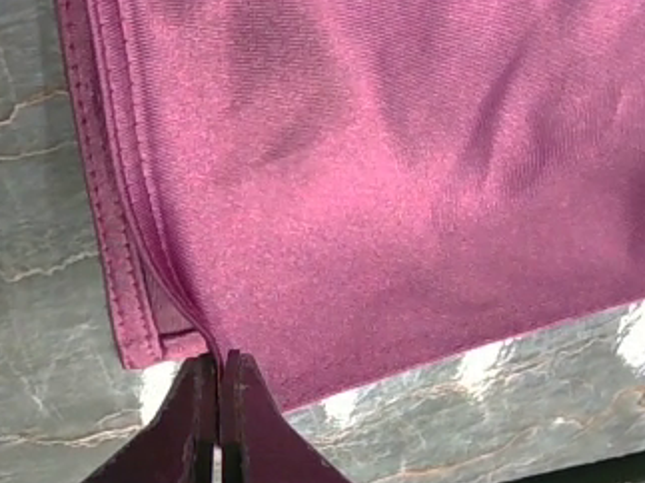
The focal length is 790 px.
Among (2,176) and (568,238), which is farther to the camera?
(568,238)

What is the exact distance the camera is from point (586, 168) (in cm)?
19.5

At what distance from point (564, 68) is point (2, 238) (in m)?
0.120

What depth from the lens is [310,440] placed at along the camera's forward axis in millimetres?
222

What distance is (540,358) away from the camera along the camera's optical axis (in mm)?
240

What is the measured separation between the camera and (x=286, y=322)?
7.19 inches

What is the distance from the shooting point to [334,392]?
203 millimetres

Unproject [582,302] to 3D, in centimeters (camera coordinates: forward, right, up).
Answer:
(22.4, 7.1, -1.7)

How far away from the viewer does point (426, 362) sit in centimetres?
21.4

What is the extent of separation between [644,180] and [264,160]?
0.105 metres

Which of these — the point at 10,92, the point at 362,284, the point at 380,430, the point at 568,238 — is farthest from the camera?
the point at 380,430

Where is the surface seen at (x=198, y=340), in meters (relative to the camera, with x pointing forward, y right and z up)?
(0.174, -0.028, -0.022)

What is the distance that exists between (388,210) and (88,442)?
0.301ft

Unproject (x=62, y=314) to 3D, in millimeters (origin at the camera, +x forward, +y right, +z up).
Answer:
(158, -54, -15)

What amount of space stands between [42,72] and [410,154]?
0.256 ft

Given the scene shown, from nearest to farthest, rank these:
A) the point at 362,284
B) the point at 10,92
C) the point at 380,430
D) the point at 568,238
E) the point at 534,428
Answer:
the point at 10,92 → the point at 362,284 → the point at 568,238 → the point at 380,430 → the point at 534,428

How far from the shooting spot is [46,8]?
0.392ft

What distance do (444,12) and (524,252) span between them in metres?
0.075

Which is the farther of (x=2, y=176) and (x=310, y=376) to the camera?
(x=310, y=376)

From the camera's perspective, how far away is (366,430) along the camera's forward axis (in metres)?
0.230

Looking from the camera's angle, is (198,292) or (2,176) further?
(198,292)

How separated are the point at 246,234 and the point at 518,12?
0.069 metres

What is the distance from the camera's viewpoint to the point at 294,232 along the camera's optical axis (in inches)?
6.64
